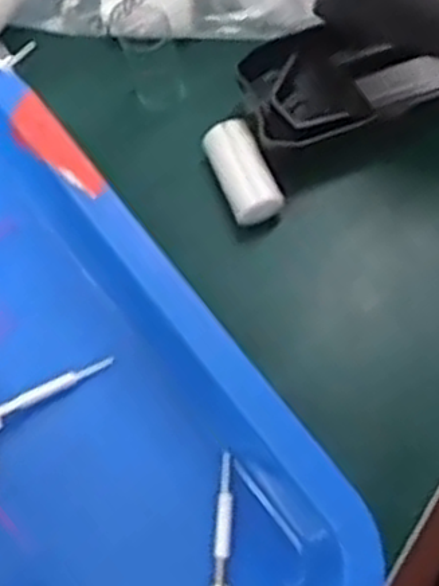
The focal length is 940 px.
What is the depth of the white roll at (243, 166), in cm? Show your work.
Edge pixels: (220, 122), (266, 222)
Real size ≈ 4.6 cm
Size in the image = √((266 − 220)² + (222 − 122)²) = 110 px
Distance from the camera = focal length × real size / size in the image = 940 × 4.6 / 110 = 39.3 cm
